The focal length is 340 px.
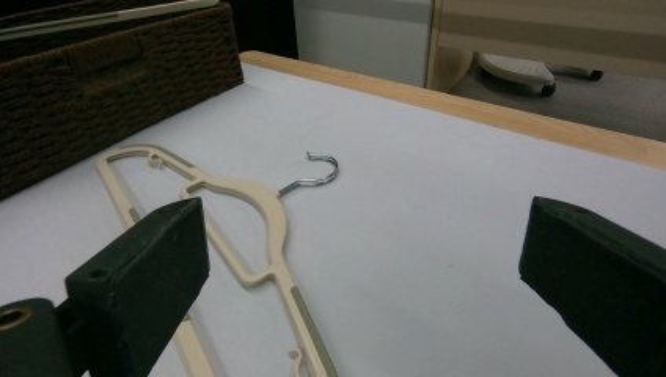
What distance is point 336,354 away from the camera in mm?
220

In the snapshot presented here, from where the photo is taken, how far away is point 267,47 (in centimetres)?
151.4

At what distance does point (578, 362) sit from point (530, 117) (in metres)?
0.341

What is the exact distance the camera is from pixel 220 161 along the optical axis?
395 millimetres

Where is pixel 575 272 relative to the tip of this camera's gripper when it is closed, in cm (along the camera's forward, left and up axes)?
(-3.7, -4.5, -1.2)

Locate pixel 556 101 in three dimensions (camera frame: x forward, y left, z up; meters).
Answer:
(1.636, -1.084, 0.419)

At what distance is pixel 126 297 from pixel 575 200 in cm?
35.6

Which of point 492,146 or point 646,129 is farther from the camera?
point 646,129

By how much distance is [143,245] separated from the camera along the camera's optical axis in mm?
66

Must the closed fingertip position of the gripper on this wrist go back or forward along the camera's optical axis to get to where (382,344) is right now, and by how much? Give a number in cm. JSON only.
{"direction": "forward", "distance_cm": 11.0}

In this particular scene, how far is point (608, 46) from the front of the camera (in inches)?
43.68

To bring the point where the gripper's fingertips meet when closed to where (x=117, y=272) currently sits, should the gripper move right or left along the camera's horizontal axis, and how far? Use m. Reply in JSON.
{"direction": "left", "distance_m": 0.046}

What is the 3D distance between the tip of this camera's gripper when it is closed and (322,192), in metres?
0.230

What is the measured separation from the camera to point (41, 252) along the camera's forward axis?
30.5 centimetres

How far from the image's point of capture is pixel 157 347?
2.69 inches

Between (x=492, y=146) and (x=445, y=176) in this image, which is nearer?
(x=445, y=176)

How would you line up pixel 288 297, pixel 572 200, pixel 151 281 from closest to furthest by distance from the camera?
pixel 151 281 < pixel 288 297 < pixel 572 200

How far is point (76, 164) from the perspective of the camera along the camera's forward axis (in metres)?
0.411

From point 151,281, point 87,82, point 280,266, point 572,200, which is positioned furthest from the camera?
point 87,82

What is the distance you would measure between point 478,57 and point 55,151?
1974 millimetres

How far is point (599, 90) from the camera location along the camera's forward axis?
66.33 inches

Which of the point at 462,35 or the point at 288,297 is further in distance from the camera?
the point at 462,35

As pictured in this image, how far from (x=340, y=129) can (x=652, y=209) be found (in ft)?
1.026

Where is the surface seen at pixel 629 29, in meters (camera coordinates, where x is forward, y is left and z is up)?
(1.057, -0.923, 0.495)

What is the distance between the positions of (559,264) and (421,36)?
1533 mm

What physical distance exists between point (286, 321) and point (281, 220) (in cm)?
9.5

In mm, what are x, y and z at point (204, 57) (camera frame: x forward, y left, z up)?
(490, 183, 188)
